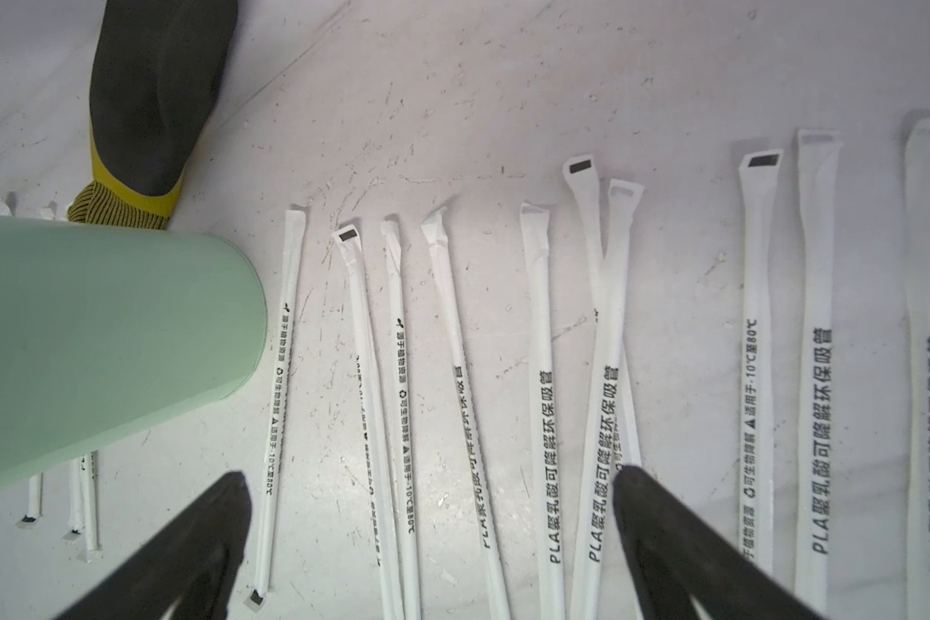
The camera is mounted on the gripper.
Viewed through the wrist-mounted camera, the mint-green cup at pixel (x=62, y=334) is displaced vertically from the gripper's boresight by 0.7 centimetres up.
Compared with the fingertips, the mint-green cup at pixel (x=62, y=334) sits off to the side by 13.2 centimetres to the left.
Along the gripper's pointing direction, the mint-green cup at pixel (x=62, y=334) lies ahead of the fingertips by 5.1 centimetres.
